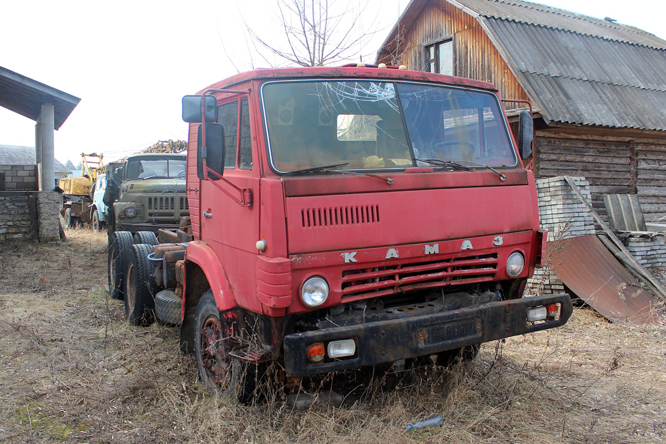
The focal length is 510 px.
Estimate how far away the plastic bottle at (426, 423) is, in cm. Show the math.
Endpoints: (406, 427), (442, 419)
Actual size ≈ 25.5 cm
Size in the image = √((442 - 406)² + (427 - 419)²) = 37 px
Distance from the camera = focal length · actual size / size in the image = 510 · 25.5 / 37 = 351.5 cm
